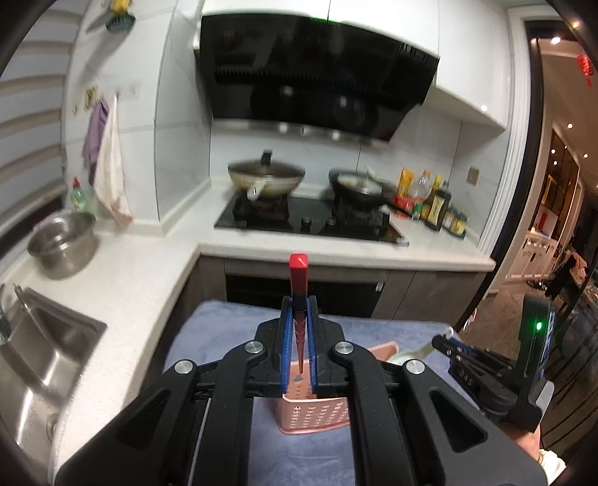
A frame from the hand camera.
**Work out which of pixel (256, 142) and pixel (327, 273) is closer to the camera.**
pixel (327, 273)

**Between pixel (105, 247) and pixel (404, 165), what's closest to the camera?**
pixel (105, 247)

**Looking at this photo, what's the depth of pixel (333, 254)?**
approximately 73.7 centimeters

